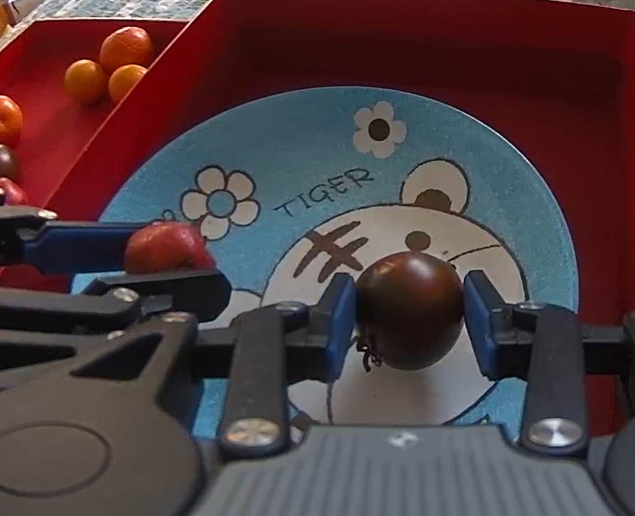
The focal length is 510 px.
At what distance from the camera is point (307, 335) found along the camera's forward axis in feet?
0.33

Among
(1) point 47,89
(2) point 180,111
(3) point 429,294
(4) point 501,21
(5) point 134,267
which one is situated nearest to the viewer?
(3) point 429,294

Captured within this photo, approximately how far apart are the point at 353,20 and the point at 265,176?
99 millimetres

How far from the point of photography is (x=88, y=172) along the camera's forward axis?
0.713 feet

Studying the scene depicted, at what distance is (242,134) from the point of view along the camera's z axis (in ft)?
0.84

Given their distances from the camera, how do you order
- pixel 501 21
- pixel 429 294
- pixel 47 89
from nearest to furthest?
pixel 429 294 → pixel 501 21 → pixel 47 89

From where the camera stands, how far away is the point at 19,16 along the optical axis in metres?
1.04

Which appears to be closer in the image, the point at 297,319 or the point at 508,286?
the point at 297,319

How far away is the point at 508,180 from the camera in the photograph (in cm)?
20.5

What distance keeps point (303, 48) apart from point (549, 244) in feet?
0.61

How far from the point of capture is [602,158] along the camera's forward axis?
0.22 m

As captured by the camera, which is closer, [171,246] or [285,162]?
[171,246]

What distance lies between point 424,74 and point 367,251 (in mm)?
114

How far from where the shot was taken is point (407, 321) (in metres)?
0.14

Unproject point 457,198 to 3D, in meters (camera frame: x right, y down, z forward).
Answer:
(0.063, -0.026, 0.225)

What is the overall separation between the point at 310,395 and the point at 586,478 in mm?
150

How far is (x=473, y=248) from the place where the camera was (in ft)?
0.69

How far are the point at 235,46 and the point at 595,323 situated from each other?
9.94 inches

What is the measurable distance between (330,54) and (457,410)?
0.21 m

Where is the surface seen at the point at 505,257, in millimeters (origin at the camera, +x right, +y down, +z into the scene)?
(76, 1, 201)

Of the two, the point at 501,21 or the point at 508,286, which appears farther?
the point at 501,21

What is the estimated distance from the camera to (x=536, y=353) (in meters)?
0.08

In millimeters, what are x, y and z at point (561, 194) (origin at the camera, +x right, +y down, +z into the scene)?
(113, -27, 222)
